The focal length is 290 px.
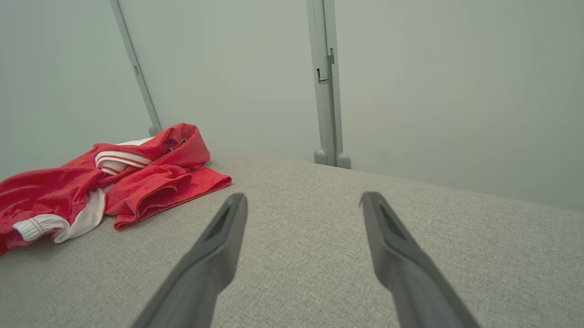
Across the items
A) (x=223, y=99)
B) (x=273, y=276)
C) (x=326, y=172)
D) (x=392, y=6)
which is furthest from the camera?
(x=223, y=99)

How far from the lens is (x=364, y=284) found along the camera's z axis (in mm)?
203

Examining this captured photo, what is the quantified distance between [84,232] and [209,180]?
6.01 inches

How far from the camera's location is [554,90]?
0.429 m

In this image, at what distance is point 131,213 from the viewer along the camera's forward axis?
1.090ft

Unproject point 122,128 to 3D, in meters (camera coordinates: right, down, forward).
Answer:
(-0.685, -0.143, 1.197)

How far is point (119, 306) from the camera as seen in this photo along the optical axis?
0.222 metres

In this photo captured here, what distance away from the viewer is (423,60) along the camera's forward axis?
1.761 ft

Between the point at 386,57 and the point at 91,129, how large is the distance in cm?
108.7

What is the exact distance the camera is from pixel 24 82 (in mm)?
951

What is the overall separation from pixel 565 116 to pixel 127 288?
607mm

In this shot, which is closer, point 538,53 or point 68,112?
point 538,53

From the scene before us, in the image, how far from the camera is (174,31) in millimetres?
975

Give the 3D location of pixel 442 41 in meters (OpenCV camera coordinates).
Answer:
(0.258, -0.210, 0.507)

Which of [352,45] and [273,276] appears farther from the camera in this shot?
[352,45]

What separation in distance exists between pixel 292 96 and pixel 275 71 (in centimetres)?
7.9

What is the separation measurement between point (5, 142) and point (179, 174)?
937 millimetres

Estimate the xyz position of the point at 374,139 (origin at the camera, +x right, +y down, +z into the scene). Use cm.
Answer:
(18.7, -5.4, 66.6)

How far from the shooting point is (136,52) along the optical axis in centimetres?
118.8

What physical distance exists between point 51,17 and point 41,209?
39.03 inches

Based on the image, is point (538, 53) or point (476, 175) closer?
point (538, 53)

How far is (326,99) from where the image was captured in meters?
0.706

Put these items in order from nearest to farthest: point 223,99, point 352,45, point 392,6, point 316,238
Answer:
point 316,238 → point 392,6 → point 352,45 → point 223,99
